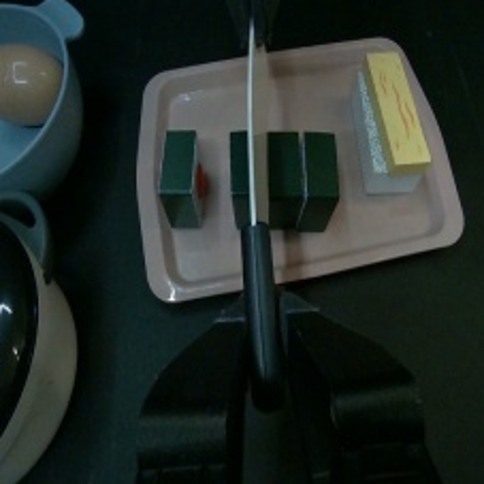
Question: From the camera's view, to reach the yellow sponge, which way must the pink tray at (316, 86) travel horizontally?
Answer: right

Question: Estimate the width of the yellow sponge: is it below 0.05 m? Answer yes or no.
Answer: yes

